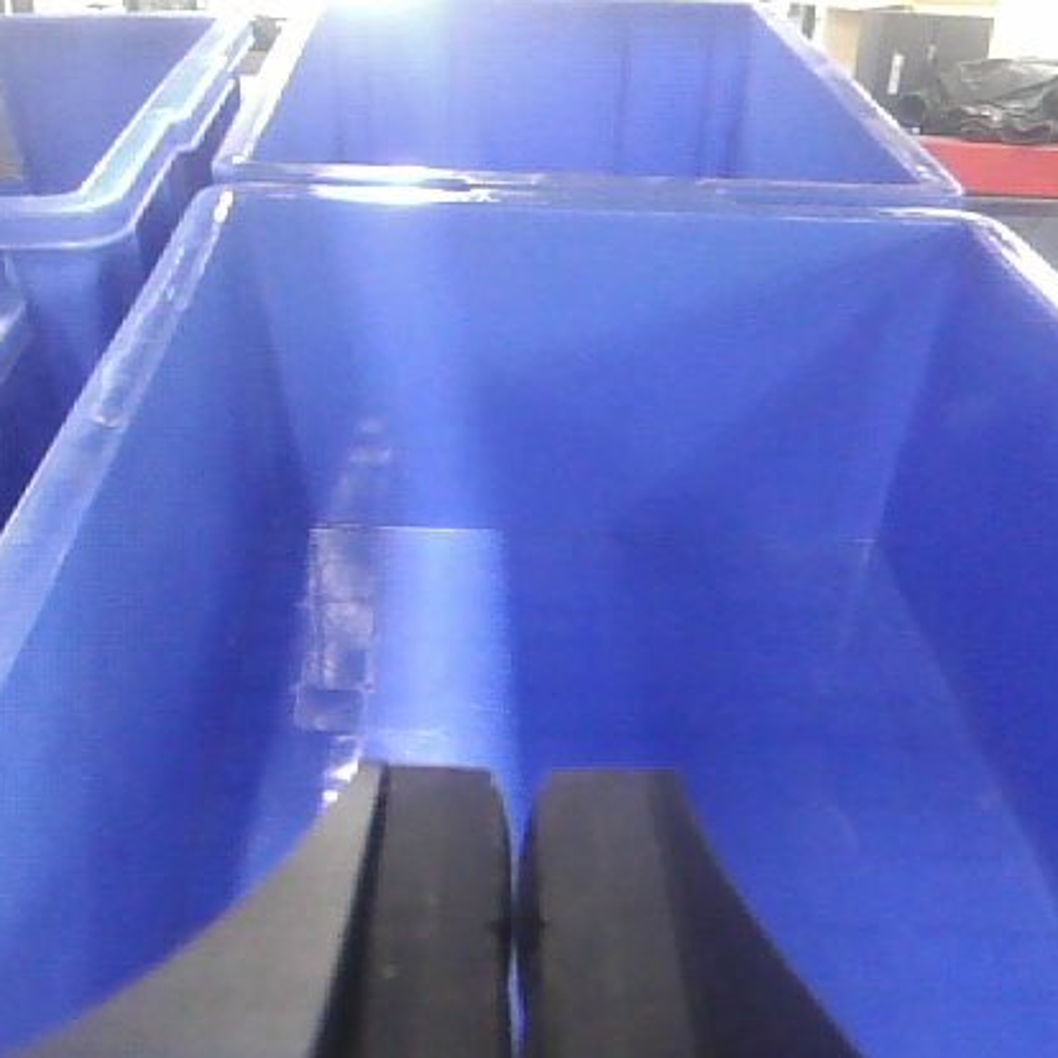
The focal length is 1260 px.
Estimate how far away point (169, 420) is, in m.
0.42
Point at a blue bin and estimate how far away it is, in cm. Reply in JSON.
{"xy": [530, 93], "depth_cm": 97.4}
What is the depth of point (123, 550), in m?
0.36
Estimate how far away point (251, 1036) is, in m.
0.07
